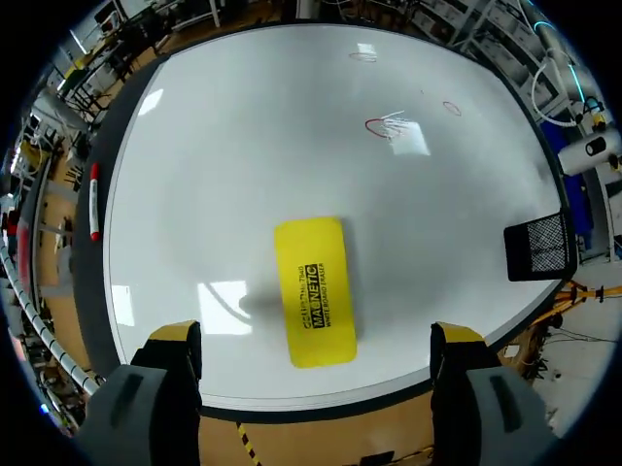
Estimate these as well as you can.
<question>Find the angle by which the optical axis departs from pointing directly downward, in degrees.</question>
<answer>10</answer>
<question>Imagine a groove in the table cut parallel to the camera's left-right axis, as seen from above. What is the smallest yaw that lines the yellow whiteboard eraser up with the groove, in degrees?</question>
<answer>83</answer>
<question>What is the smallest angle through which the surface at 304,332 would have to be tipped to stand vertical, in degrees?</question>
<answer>88</answer>
